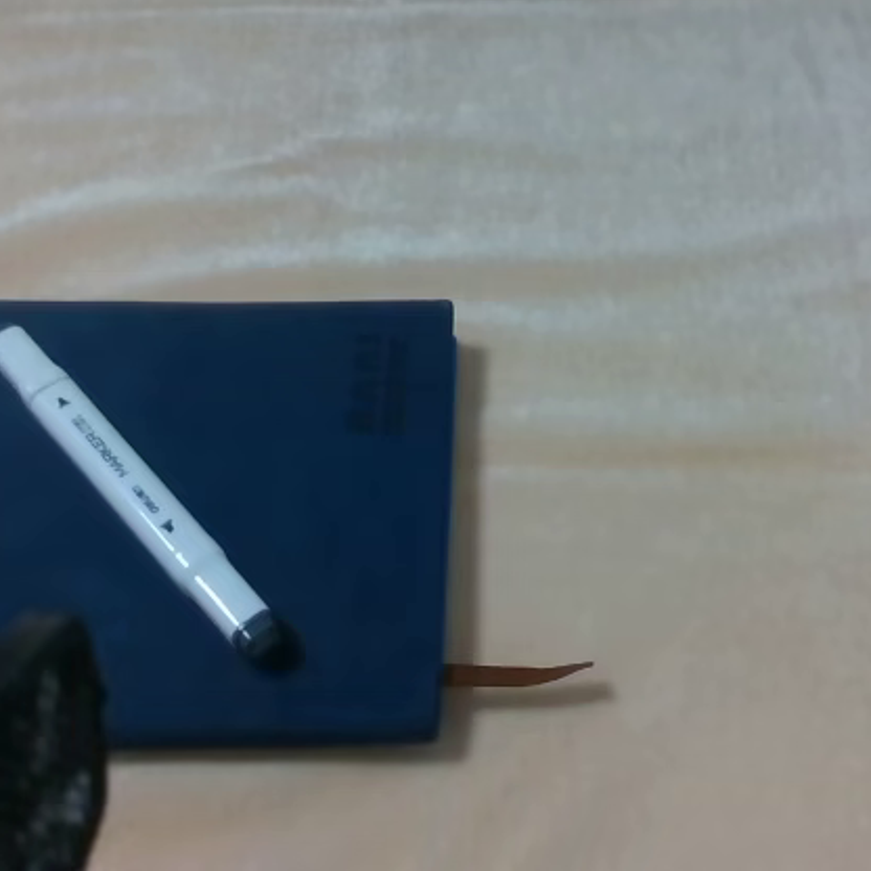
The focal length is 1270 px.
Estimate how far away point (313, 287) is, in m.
0.475
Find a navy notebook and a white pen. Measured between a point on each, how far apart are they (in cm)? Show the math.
Navy notebook: at (296, 419), depth ≈ 41.6 cm
White pen: at (105, 457), depth ≈ 39.0 cm
Offset in the image plane ≈ 5.3 cm
Depth offset = 41.6 - 39.0 = 2.6 cm
Total distance = sqrt(offset in the image plane^2 + depth offset^2) = sqrt(5.3^2 + 2.6^2) = 5.9 cm
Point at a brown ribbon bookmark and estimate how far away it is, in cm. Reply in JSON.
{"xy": [463, 677], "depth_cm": 37.2}
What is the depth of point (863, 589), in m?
0.400
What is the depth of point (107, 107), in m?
0.536
